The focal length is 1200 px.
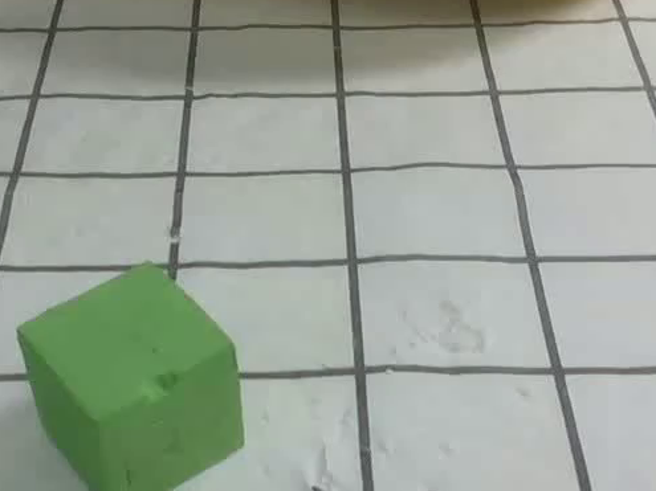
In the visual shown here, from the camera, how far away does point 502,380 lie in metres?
0.289

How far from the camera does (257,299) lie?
310 mm

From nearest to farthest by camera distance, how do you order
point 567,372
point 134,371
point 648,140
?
point 134,371 < point 567,372 < point 648,140

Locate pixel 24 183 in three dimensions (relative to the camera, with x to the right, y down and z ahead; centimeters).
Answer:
(-8.8, -1.8, 34.7)

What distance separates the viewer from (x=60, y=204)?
13.37 inches

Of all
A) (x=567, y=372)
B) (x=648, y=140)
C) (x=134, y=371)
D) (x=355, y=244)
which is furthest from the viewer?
(x=648, y=140)

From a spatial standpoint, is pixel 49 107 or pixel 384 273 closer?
pixel 384 273

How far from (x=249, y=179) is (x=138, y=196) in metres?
0.033

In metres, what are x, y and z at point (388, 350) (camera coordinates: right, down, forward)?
(0.015, 0.026, 0.296)

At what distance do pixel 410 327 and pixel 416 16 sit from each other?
15.3cm

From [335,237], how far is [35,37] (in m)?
0.146

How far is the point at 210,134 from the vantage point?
1.202 ft

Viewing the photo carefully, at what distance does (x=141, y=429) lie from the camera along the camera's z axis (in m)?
0.242

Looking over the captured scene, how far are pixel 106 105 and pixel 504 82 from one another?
0.126m

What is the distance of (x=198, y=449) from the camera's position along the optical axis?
25.9 centimetres

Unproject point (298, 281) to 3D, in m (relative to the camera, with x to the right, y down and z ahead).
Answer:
(-0.008, 0.009, 0.315)

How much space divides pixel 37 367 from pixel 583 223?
0.159 m

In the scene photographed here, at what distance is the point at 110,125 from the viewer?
1.213 feet

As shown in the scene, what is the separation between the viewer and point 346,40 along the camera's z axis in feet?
1.335

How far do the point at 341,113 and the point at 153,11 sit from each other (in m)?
0.089

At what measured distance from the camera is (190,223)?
0.334m

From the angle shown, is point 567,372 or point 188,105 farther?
point 188,105

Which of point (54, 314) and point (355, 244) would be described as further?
point (355, 244)
